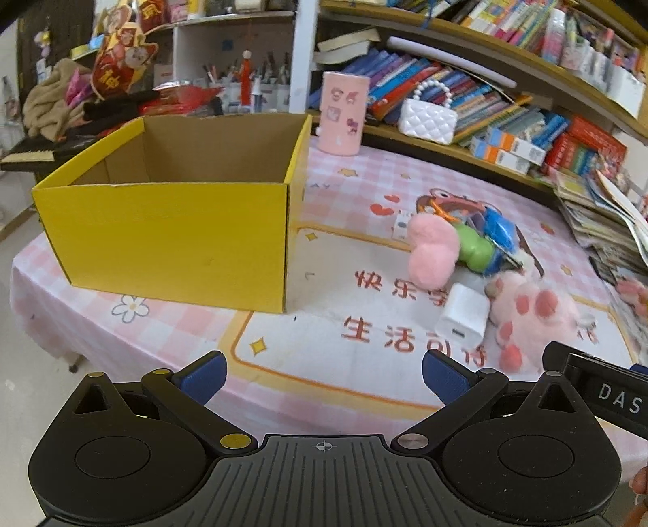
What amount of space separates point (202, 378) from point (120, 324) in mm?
174

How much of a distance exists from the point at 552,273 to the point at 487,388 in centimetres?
41.2

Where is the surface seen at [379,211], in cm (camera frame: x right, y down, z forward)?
(7.4, -9.5, 41.0)

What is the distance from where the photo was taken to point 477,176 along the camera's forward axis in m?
0.622

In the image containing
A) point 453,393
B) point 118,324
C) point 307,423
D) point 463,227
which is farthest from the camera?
point 463,227

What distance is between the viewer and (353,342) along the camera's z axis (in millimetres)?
245

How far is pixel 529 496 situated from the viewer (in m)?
0.036

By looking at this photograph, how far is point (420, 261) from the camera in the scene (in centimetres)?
28.3

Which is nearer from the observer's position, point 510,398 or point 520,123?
point 510,398

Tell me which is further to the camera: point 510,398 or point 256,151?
point 256,151

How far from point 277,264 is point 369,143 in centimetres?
55.7

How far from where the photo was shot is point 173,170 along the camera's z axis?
0.366 m

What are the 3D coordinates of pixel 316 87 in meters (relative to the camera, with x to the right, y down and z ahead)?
(-0.024, -0.461, 0.624)

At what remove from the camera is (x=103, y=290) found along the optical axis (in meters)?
0.239

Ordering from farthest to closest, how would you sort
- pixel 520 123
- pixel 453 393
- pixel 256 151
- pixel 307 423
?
pixel 520 123, pixel 256 151, pixel 307 423, pixel 453 393

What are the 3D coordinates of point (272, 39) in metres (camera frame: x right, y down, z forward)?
(-0.173, -0.774, 0.738)

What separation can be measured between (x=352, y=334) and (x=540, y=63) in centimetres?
69.0

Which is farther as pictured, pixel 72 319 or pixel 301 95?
pixel 301 95

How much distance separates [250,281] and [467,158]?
595mm

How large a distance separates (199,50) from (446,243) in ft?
3.088

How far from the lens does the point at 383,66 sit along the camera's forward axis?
0.574 m

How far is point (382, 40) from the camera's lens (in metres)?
0.545

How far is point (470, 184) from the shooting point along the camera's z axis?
1.839ft
